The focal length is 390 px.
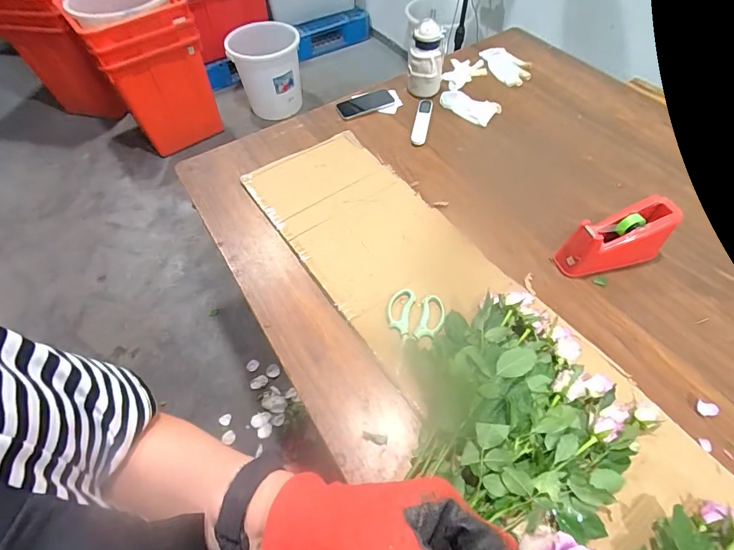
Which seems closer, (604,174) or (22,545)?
(22,545)

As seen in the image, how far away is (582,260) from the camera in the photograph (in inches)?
29.56

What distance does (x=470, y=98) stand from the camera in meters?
1.232

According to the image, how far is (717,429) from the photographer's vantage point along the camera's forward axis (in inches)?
24.19

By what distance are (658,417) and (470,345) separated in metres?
0.285

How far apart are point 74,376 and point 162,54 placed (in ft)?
7.984

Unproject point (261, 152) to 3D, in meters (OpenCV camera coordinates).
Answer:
(-0.272, -0.317, 1.013)

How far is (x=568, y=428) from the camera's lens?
0.548 meters

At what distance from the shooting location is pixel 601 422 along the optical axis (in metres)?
0.562

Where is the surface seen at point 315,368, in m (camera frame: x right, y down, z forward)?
(-0.087, 0.159, 0.666)

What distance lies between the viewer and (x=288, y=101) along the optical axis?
2555mm

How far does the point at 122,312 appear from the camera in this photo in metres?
1.653

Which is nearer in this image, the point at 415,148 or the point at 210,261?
the point at 415,148

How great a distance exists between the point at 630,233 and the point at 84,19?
2.335 meters

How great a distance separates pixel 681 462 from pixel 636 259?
391 millimetres

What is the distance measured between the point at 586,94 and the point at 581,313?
92.5 centimetres

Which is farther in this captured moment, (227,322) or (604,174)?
(227,322)

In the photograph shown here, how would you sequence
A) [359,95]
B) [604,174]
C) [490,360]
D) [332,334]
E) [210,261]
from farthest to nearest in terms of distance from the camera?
[210,261] > [359,95] > [604,174] > [332,334] > [490,360]

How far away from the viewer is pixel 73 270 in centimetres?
180.3

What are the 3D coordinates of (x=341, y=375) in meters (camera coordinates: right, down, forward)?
(-0.043, 0.169, 0.657)

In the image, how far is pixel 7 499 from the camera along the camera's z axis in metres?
0.170

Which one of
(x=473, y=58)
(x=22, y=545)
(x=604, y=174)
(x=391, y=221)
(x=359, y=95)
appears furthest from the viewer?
(x=473, y=58)

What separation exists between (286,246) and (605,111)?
107.6 centimetres
